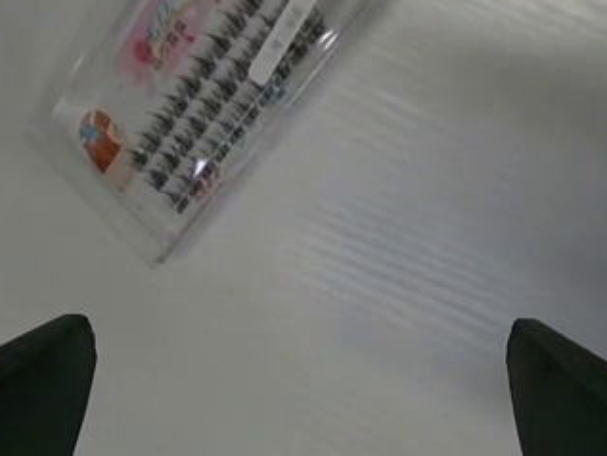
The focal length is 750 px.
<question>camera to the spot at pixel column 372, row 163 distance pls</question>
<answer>About 209 millimeters.</answer>
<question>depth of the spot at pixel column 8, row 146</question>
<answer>About 267 millimeters.</answer>
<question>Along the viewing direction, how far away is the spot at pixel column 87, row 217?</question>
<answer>About 262 millimeters.</answer>
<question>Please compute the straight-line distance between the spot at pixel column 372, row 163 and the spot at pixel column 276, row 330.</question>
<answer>About 67 millimeters.</answer>
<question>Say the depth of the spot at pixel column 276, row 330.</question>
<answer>About 243 millimeters.</answer>
